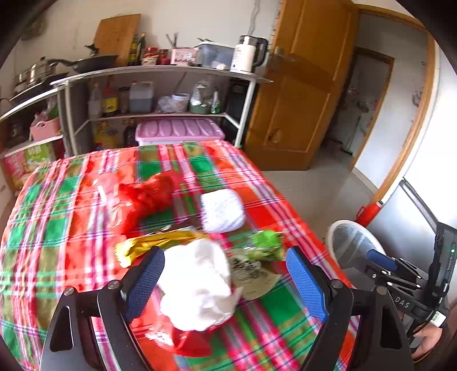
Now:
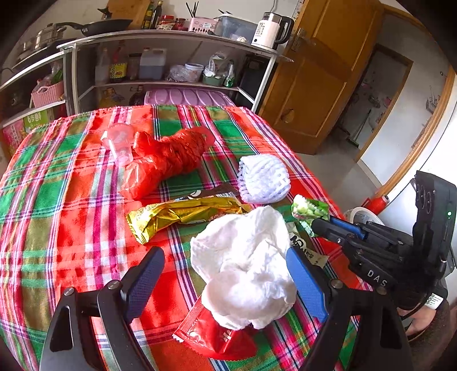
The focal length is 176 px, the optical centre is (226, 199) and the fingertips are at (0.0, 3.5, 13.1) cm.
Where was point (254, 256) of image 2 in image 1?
[196, 276]
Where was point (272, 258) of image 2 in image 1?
[210, 277]
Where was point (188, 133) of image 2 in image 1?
[158, 178]
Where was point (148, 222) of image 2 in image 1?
[128, 252]
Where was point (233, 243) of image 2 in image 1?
[179, 266]
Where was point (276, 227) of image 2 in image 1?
[213, 254]
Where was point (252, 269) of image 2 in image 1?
[194, 286]
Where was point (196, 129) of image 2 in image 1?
[166, 172]
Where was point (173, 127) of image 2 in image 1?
[152, 168]
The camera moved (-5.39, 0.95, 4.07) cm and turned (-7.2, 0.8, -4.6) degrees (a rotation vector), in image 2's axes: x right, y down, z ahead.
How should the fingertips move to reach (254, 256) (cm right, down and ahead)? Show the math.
Match in image 1: (196, 276)
Lens distortion: too large to triangulate
Depth ≈ 11.8 cm
Right of the camera ≈ 2.0 cm
Down from the camera ≈ 4.0 cm
From the fingertips = (right, down, depth) - fingertips = (2.0, 4.0, 11.8) - (0.0, 3.5, 13.1) = (2.0, 0.5, -1.3) cm
If I closed now, would that point be between the fingertips? yes
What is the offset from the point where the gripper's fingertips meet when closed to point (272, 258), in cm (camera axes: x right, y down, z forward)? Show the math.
Match in image 1: (210, 277)
Lens distortion: small
Corrected for the turn = (210, 277) rotated by (7.2, -0.8, 4.6) degrees = (203, 250)
Disparity in x = 203 - 272 = -69 px
Pixels from centre = 203 - 226 = -23 px
Depth = (focal length × move right - pixels from centre × move ahead) / disparity = (176 × (-5.39) - (-23) × 4.07) / (-69) = (-948.64 - (-93.61)) / (-69) = -855.03 / (-69) = 12.4 cm
Right of the camera ≈ 3.4 cm
Down from the camera ≈ 4.4 cm
From the fingertips = (right, down, depth) - fingertips = (3.4, 4.4, 12.4) - (0.0, 3.5, 13.1) = (3.4, 0.9, -0.7) cm
If I closed now, would that point be between the fingertips? maybe
